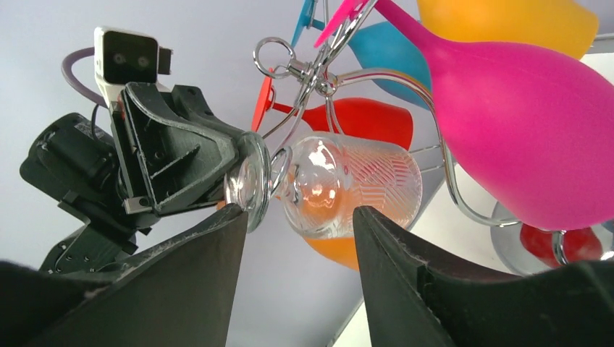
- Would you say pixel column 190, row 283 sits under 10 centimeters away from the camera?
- Yes
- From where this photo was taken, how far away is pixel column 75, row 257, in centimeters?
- Its depth is about 26.9 centimeters.
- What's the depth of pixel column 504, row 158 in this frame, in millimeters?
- Around 158 millimeters.
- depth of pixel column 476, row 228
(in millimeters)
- 435 millimeters, roughly.
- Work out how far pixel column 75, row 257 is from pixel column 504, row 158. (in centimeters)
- My estimate is 33.1 centimeters.
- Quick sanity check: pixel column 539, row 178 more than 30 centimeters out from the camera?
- No
